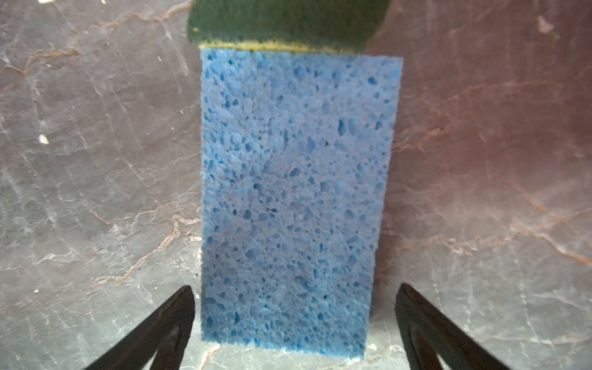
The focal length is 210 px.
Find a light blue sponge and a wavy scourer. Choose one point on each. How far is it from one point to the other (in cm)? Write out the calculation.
Light blue sponge: pixel (294, 179), depth ≈ 8.4 cm
Wavy scourer: pixel (288, 19), depth ≈ 6.9 cm
Offset across the image ≈ 5.0 cm
Depth offset = 8.4 - 6.9 = 1.5 cm
Total distance = sqrt(offset across the image^2 + depth offset^2) = sqrt(5.0^2 + 1.5^2) = 5.2 cm
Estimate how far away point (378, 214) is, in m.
0.084
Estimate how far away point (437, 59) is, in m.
0.089
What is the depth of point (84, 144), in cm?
10.4
